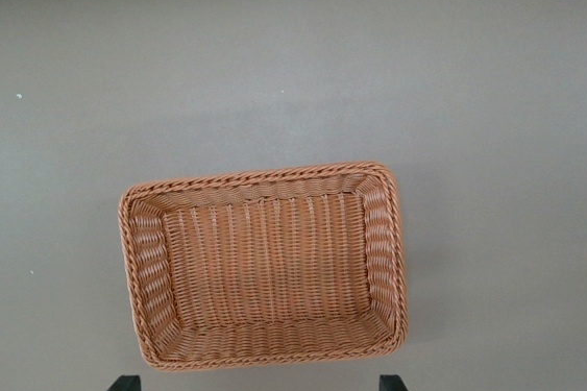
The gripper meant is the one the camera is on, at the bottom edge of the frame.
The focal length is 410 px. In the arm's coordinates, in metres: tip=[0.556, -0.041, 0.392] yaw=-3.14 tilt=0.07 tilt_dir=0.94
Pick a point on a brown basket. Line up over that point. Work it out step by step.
Brown basket: pixel (275, 266)
Going straight down, the gripper lands at: (291, 236)
Error right in the image ≈ -0.022 m
Error up in the image ≈ -0.041 m
Image right, in the arm's axes = (cos(yaw), sin(yaw)) = (cos(-3.14), sin(-3.14)) = (-1.000, -0.002)
Image up, in the arm's axes = (-sin(yaw), cos(yaw)) = (0.002, -1.000)
Move = error right · image right + error up · image up = -0.022 · (-1.000, -0.002) + (-0.041) · (0.002, -1.000) = (0.022, 0.041) m
Goal = tip + move = (0.556, -0.041) + (0.022, 0.041) = (0.578, 0.000) m
Length of the move = √(0.022² + 0.041²) = 0.047 m
Lined up before the move (within 0.02 m)? 0.047 ≥ 0.02, so no
